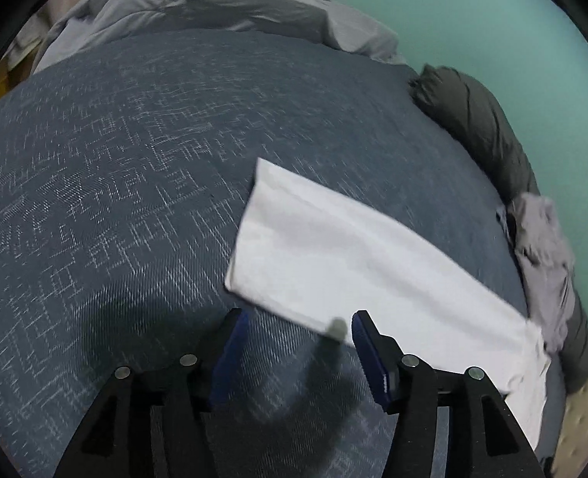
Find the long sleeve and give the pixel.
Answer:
(336, 254)

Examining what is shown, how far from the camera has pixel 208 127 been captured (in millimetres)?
174

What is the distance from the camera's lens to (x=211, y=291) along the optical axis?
11.9 centimetres

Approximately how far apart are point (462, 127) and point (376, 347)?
745 mm

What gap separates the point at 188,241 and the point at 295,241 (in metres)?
0.066

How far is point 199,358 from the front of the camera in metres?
0.071

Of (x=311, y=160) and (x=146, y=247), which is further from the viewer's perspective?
(x=311, y=160)

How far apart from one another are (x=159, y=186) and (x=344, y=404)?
17.8cm

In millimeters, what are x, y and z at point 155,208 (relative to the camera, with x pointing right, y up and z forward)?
(-84, 20, 128)

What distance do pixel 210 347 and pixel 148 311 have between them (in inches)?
1.92

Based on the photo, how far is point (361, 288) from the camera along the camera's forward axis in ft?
0.514

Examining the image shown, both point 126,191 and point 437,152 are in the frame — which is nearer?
point 126,191

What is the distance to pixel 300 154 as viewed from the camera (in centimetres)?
19.4

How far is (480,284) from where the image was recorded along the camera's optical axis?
22.8 centimetres

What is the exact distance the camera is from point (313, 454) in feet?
0.299

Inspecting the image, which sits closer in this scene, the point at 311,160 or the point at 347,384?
the point at 347,384

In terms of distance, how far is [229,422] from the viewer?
89mm

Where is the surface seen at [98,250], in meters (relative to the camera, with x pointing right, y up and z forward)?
(-0.110, -0.004, 0.100)

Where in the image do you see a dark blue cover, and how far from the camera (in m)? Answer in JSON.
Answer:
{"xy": [124, 180], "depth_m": 0.126}
